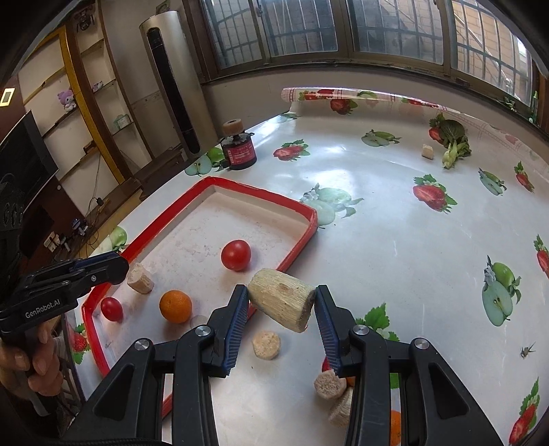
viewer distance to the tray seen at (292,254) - 200 mm.
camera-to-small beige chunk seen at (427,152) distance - 303 mm.
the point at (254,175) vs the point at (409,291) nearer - The point at (409,291).
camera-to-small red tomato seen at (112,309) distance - 187 mm.
